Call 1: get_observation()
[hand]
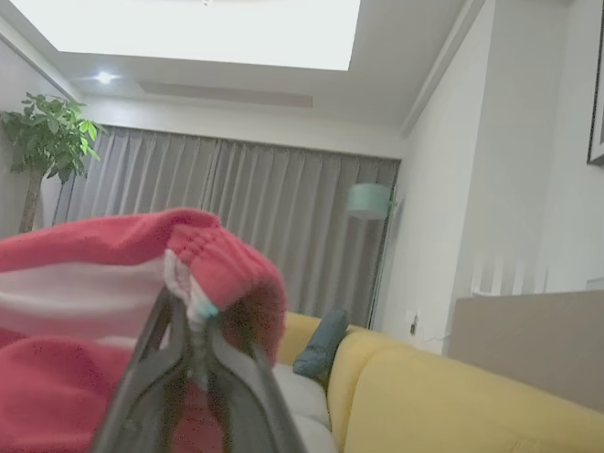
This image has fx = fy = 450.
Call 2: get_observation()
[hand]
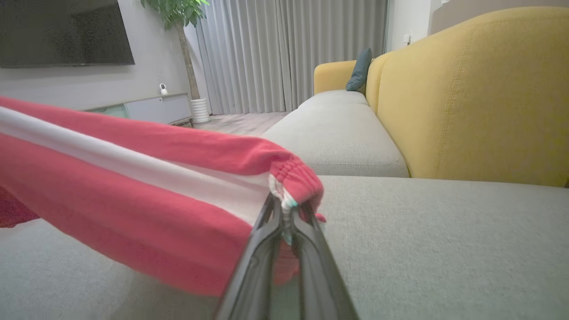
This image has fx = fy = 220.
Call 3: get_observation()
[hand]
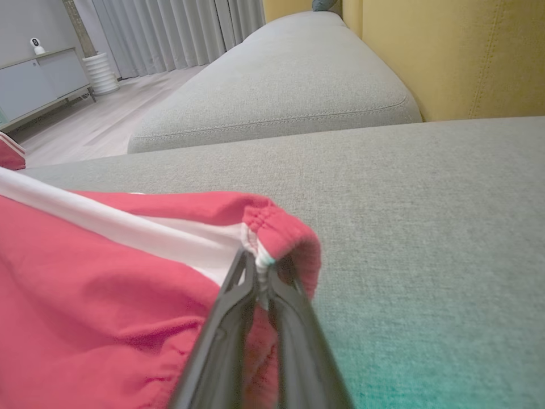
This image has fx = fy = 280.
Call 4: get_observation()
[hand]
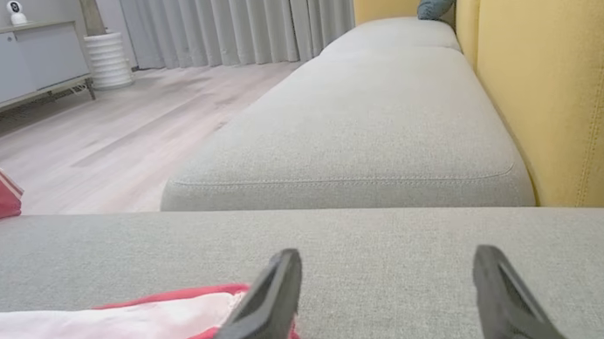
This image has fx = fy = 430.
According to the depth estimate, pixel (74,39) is 3.1 m from the camera.
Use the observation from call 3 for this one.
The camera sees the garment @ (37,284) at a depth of 0.1 m.
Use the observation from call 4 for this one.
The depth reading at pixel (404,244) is 0.3 m.
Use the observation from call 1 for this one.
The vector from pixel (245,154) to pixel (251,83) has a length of 0.6 m.
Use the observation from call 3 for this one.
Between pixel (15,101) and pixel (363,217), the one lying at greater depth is pixel (15,101).
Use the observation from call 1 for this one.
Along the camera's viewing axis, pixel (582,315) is 1.0 m out.
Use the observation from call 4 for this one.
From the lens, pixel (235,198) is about 0.6 m away.
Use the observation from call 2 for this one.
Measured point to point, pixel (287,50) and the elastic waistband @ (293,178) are 4.0 m apart.
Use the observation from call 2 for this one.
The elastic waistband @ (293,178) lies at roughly 0.1 m from the camera.
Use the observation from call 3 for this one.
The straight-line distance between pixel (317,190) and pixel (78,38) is 3.8 m.
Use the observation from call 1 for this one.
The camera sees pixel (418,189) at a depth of 3.0 m.
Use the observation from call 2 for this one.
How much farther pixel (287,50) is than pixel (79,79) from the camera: 1.4 m.
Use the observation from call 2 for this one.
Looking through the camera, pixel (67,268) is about 0.3 m away.
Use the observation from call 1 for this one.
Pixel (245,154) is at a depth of 4.2 m.
